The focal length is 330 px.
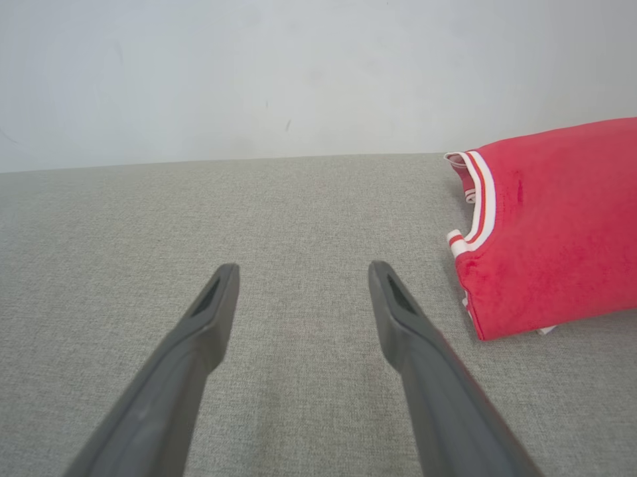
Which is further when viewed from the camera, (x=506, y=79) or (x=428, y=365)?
(x=506, y=79)

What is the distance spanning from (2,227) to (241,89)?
378 millimetres

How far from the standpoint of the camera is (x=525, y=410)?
0.139m

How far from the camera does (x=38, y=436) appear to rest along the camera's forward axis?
13.6 centimetres

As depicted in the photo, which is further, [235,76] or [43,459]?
[235,76]

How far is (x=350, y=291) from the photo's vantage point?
202 mm

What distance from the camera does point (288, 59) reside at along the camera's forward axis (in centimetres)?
50.8

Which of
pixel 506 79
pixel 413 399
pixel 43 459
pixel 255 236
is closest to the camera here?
pixel 413 399

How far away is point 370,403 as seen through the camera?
0.145m

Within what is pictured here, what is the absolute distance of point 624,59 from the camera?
0.460 m

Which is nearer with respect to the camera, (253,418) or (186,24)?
(253,418)

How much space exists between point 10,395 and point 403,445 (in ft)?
0.643

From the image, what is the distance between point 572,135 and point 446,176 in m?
0.109

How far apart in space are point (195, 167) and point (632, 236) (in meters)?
0.395

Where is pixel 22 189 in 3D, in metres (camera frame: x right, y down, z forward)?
(-0.337, -0.056, 0.359)

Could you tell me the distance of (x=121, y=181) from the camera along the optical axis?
35.9 centimetres

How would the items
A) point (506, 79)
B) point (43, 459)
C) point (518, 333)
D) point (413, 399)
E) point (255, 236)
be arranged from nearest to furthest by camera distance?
point (413, 399)
point (43, 459)
point (518, 333)
point (255, 236)
point (506, 79)

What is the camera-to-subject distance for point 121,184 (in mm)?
351

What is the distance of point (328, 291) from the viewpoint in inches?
7.96

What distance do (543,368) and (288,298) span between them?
140mm

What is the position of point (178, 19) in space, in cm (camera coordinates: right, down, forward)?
(-20.9, -32.6, 49.4)

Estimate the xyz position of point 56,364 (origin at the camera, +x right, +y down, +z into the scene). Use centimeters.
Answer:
(-14.2, 6.8, 16.5)

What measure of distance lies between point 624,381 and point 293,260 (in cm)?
19.2
